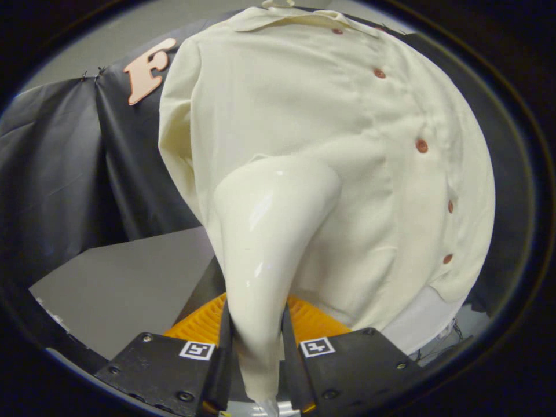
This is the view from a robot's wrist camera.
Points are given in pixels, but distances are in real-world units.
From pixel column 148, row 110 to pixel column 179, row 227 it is 50 centimetres.
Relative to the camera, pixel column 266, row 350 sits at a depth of 9 centimetres.
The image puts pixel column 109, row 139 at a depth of 46 centimetres.
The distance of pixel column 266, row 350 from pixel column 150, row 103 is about 77 centimetres.
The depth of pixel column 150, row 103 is 45 centimetres.
